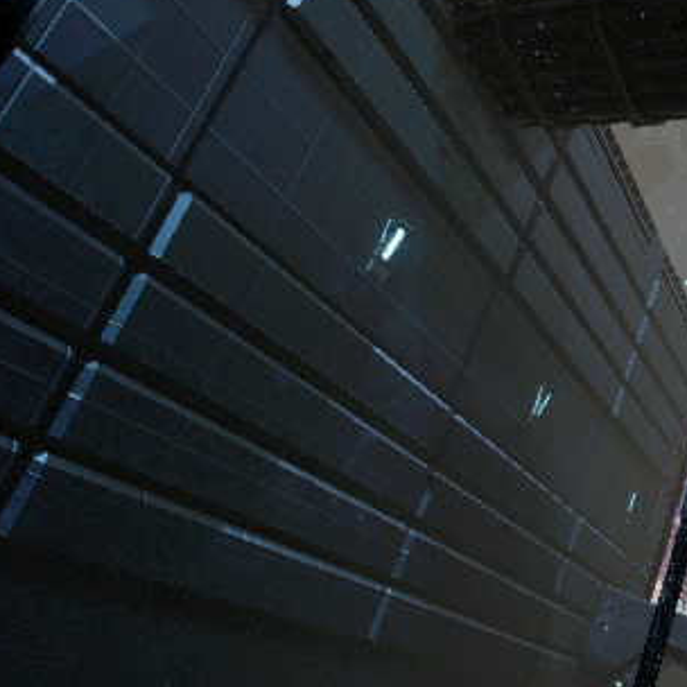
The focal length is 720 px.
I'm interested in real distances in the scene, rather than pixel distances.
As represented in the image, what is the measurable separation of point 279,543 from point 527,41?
23.9 ft

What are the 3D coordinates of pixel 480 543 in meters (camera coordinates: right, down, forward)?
(2.39, 3.45, 12.48)

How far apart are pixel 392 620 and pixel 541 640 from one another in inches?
228

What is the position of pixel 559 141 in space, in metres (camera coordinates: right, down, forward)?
(3.89, -3.63, 12.74)

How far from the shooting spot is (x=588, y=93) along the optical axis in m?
9.66

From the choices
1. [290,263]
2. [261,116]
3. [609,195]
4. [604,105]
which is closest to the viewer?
[261,116]

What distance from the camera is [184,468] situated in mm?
7655

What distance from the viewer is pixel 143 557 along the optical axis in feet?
24.4

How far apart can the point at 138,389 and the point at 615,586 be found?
49.5 ft

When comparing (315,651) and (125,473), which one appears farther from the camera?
(315,651)

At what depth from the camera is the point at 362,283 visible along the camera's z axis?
377 inches

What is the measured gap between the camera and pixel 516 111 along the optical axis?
35.4ft

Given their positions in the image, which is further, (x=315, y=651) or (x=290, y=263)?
(x=315, y=651)

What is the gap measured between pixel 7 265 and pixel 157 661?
462 centimetres

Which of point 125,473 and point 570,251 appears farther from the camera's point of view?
point 570,251

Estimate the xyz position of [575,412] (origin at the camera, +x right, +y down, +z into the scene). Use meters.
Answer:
(4.91, 1.45, 15.08)

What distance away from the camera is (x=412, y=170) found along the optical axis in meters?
9.80

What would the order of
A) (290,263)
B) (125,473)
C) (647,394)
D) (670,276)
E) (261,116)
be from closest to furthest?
1. (125,473)
2. (261,116)
3. (290,263)
4. (647,394)
5. (670,276)

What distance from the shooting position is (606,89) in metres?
9.46

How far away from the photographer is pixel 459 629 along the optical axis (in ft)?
40.6

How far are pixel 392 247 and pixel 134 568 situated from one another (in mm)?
5067

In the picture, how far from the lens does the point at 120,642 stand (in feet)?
25.2

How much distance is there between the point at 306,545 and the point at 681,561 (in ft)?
16.5
